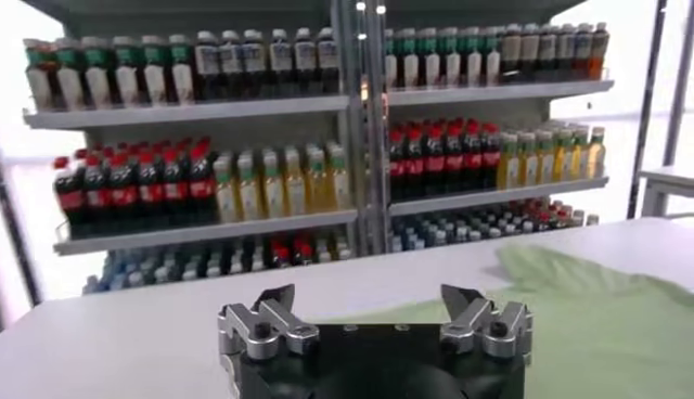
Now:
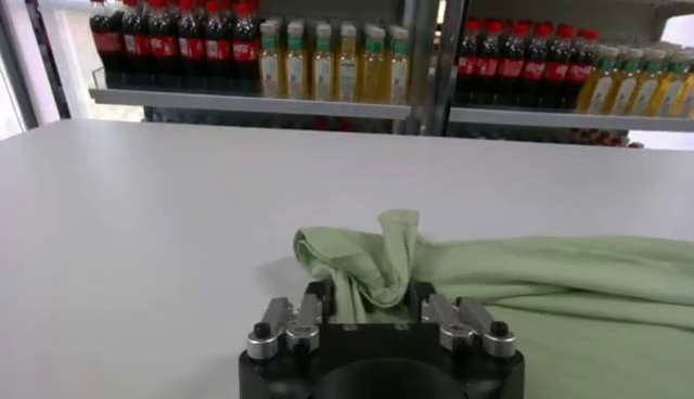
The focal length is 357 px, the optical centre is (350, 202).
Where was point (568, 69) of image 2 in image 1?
[482, 157]
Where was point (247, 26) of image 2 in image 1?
[202, 166]
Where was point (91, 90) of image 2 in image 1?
[55, 245]
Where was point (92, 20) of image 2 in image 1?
[56, 183]
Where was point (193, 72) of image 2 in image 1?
[154, 213]
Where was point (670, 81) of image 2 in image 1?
[563, 153]
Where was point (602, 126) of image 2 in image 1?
[522, 196]
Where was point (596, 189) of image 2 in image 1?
[504, 284]
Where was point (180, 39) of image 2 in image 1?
[141, 187]
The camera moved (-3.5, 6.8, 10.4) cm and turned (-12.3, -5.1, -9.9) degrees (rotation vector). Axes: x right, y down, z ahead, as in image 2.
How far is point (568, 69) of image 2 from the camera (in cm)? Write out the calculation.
In image 1: (482, 157)
Lens distortion: small
Without the rotation = (482, 157) rotated by (12.3, 5.1, 9.9) degrees = (540, 102)
Shift in y = 102 - 69 = 33 px
Pixels from centre = 102 - 202 = -100 px
Depth = (focal length · move down - pixels from centre · move ahead) / shift = (357 · 6.8 - (-100) · 10.4) / 33 = (2427.6 - (-1040)) / 33 = 3467.6 / 33 = 105.1 cm
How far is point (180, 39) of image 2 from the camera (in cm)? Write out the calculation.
In image 1: (141, 187)
Lens distortion: small
Without the rotation = (141, 187) rotated by (12.3, 5.1, 9.9) degrees = (186, 78)
Shift in y = 78 - 39 = 39 px
Pixels from centre = 78 - 202 = -124 px
Depth = (focal length · move down - pixels from centre · move ahead) / shift = (357 · 6.8 - (-124) · 10.4) / 39 = (2427.6 - (-1289.6)) / 39 = 3717.2 / 39 = 95.3 cm
